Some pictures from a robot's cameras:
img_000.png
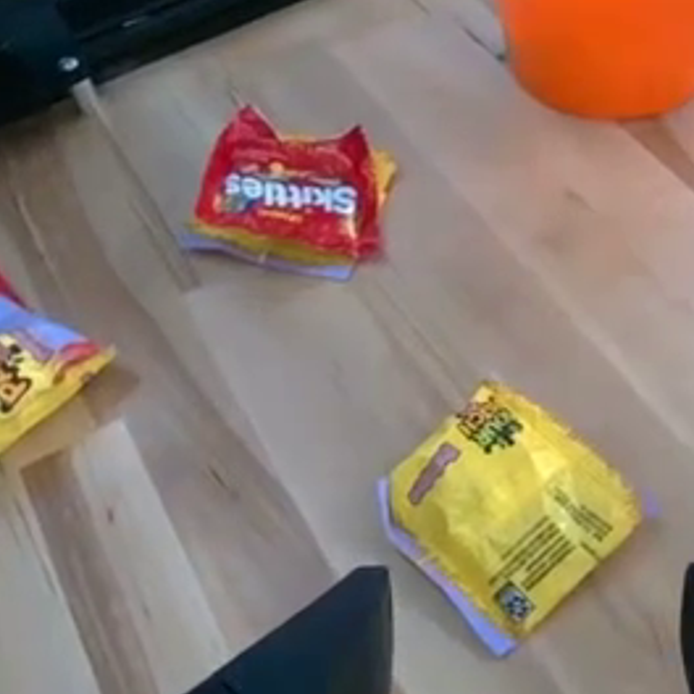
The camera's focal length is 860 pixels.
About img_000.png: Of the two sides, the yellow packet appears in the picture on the right.
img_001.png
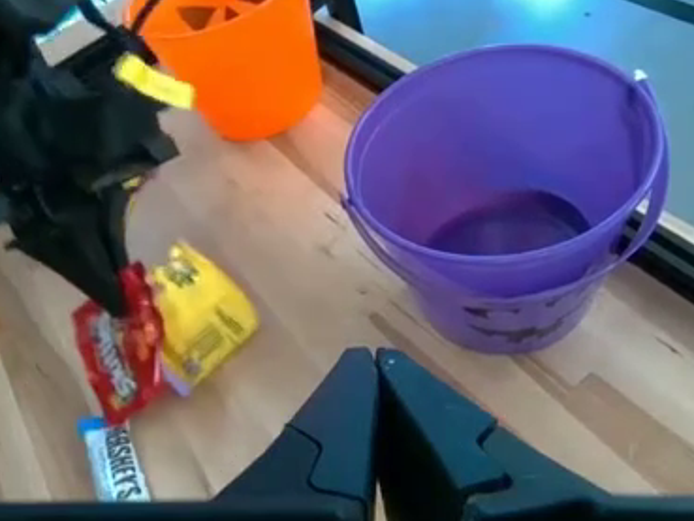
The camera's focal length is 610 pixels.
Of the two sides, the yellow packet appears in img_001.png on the left.
